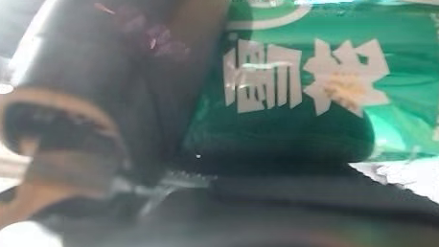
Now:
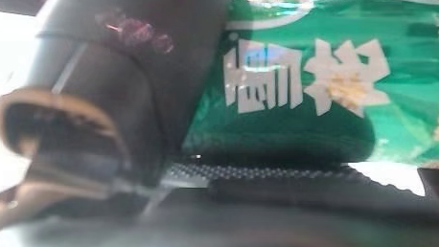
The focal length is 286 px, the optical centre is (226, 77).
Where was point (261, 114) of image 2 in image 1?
moved
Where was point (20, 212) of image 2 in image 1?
moved
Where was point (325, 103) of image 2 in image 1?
moved
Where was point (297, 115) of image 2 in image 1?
moved
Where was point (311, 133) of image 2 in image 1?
moved
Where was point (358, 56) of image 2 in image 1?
moved
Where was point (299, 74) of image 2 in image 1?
moved
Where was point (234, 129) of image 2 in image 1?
moved
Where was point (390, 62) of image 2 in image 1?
moved
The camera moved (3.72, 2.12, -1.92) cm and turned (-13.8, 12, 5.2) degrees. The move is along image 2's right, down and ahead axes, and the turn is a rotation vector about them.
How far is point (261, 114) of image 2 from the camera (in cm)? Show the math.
Match in image 1: it moved, so can't triangulate
Estimated depth: about 6.7 cm
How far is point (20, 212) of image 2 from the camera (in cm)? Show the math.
Match in image 1: it moved, so can't triangulate
Estimated depth: about 5.1 cm
